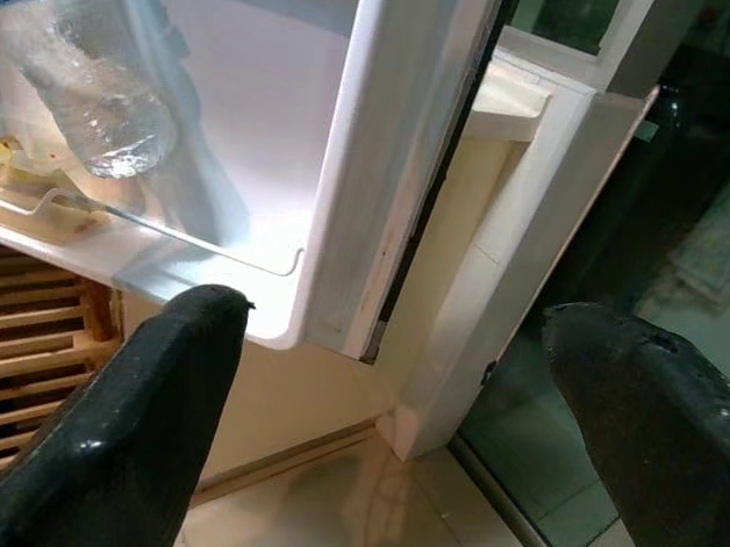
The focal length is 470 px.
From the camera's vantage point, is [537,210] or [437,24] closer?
[437,24]

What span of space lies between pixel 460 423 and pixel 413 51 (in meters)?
0.985

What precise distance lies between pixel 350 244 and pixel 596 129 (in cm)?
54.4

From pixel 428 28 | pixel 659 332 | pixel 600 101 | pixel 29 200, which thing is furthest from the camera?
pixel 600 101

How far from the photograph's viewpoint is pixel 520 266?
782 millimetres

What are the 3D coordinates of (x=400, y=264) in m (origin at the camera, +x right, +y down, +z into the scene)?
(0.023, -0.006, 0.306)

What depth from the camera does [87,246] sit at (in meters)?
0.283

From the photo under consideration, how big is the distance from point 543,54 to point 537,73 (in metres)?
0.034

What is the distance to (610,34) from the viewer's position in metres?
0.609

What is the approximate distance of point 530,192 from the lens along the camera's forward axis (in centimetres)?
70.2

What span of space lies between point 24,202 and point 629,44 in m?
0.673

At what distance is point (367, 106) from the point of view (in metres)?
0.209

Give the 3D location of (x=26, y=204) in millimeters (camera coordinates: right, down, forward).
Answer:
(-205, -41, 285)

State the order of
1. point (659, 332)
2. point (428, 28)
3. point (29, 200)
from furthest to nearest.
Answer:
point (29, 200) > point (428, 28) > point (659, 332)

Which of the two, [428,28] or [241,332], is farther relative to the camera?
[428,28]

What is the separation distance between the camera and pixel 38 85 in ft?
0.891

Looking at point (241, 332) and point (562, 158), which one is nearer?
point (241, 332)

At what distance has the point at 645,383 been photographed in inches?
2.80

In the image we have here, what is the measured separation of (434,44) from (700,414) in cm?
19.7

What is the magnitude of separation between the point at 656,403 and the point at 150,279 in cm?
27.0

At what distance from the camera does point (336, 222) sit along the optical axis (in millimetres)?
245

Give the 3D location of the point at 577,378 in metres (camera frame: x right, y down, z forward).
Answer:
(0.040, 0.020, 0.091)

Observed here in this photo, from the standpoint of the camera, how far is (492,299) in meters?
0.798
